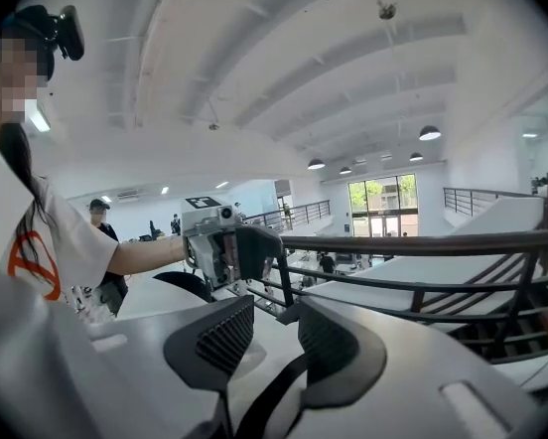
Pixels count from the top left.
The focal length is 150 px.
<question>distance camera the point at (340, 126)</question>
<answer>4.120 meters</answer>
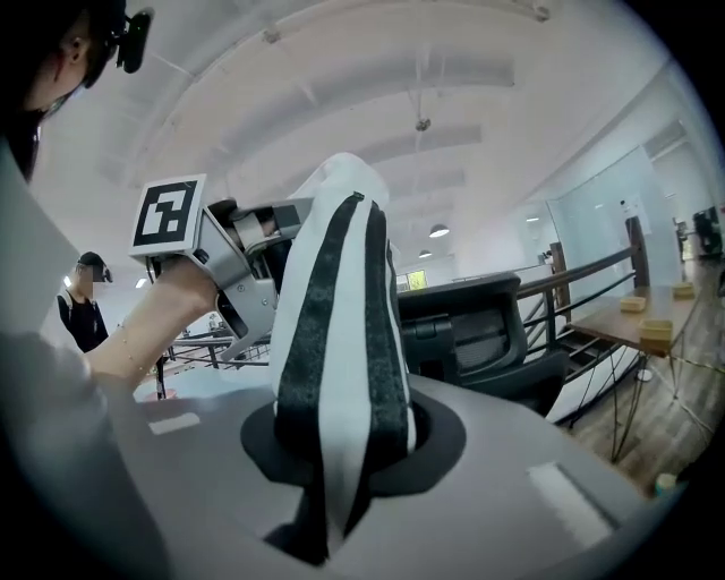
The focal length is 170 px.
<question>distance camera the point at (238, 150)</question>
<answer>1.896 meters</answer>
